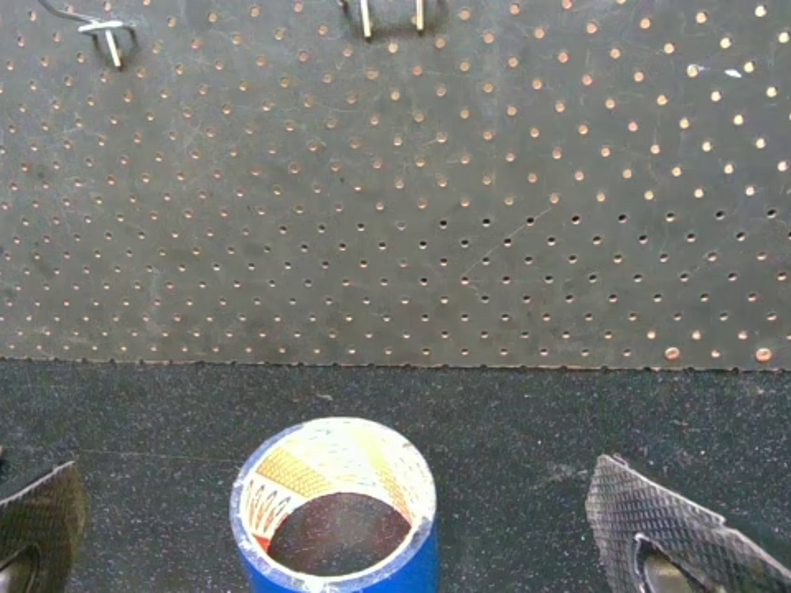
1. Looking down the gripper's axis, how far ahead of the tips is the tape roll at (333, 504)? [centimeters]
About 12.6 centimeters
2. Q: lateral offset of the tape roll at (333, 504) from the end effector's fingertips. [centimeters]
0.5 centimeters left
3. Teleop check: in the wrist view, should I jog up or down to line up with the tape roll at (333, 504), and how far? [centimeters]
15.5 centimeters down
